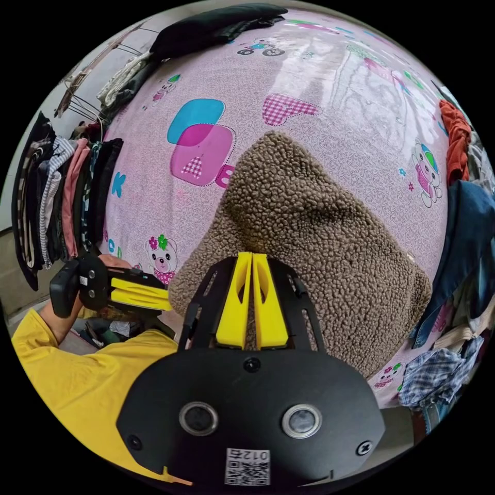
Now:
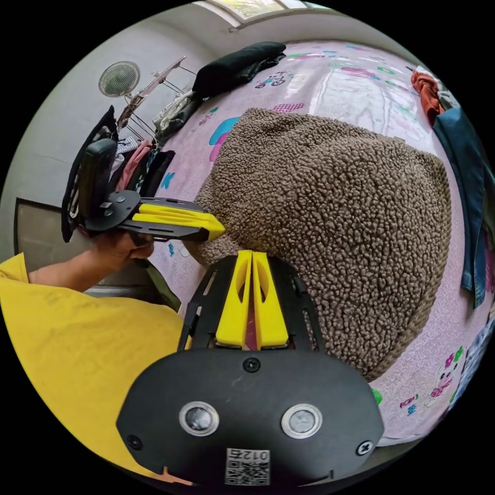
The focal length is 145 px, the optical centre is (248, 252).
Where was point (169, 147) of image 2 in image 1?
[115, 131]
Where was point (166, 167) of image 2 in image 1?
[114, 164]
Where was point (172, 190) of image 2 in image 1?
[127, 203]
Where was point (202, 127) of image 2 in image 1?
[158, 105]
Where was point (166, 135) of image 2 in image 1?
[112, 111]
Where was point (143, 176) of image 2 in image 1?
[89, 184]
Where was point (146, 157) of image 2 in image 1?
[88, 160]
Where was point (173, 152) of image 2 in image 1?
[120, 141]
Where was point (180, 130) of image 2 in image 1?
[129, 104]
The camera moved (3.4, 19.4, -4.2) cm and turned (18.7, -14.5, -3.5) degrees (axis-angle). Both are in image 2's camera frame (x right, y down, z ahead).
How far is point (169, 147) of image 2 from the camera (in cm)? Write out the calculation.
Same point in image 1: (115, 131)
Lens distortion: too large to triangulate
Estimated depth ≈ 62.6 cm
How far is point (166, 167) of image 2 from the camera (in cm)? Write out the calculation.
Same point in image 1: (114, 164)
Lens distortion: too large to triangulate
Estimated depth ≈ 54.4 cm
